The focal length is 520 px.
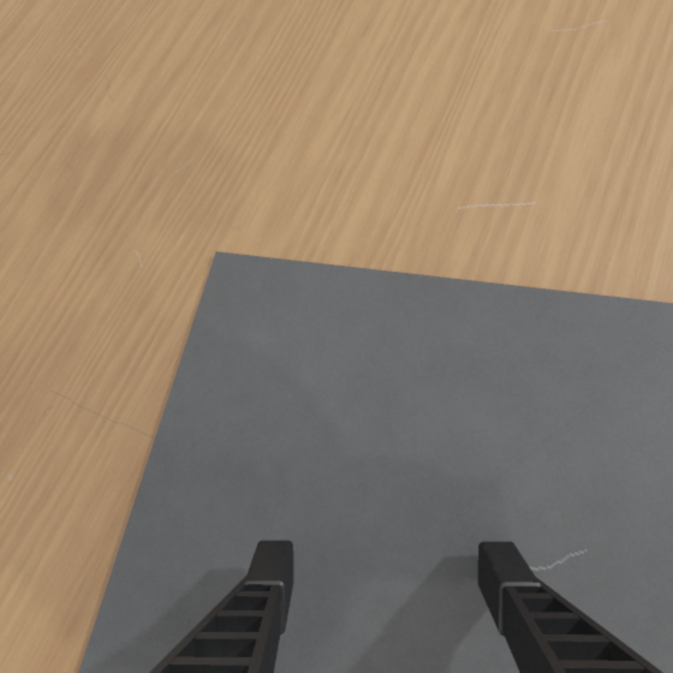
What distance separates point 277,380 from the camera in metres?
0.168

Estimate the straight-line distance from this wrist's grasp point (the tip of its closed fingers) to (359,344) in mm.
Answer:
66

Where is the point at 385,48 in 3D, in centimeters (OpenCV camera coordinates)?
(2.0, -12.1, 21.7)

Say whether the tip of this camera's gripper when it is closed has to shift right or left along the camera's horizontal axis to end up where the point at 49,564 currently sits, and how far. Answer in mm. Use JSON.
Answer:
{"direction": "left", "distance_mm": 102}

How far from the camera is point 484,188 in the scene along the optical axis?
185 millimetres

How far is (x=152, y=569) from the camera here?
0.502ft

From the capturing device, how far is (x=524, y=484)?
0.477 ft

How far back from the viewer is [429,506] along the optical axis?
0.483ft

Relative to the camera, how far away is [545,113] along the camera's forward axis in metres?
0.193

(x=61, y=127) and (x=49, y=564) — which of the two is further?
(x=61, y=127)

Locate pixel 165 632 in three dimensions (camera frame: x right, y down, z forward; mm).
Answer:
(-48, 84, 146)

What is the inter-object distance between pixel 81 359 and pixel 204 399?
0.053 m

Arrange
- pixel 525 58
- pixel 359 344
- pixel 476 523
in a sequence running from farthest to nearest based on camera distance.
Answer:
pixel 525 58 → pixel 359 344 → pixel 476 523

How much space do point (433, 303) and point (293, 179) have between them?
0.076 meters

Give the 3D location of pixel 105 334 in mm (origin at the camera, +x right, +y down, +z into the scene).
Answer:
(-84, -1, 188)

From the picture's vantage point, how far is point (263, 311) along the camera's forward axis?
0.585 feet

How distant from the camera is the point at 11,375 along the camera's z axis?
188 mm

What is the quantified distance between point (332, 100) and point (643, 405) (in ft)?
0.525

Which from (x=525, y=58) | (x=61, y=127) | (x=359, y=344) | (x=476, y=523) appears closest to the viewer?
(x=476, y=523)

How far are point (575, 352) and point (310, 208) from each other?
104mm

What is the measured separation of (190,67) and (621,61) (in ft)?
0.584

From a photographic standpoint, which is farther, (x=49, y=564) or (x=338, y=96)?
(x=338, y=96)

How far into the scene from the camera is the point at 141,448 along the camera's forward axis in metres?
0.170

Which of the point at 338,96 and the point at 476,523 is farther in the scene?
the point at 338,96

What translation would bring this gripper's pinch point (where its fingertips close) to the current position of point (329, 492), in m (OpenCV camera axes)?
(-0.015, -0.013, 0.017)

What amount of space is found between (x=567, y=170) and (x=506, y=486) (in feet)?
0.369
